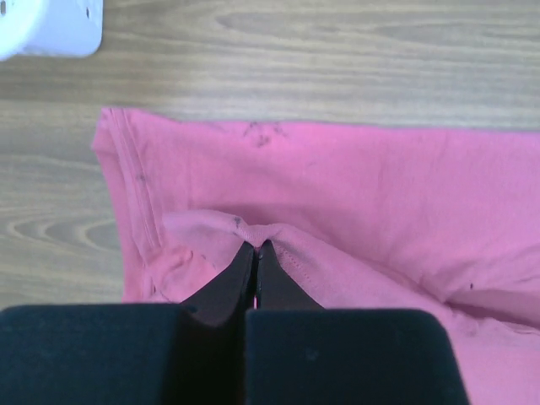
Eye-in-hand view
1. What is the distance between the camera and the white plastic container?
That's 17.3 centimeters.
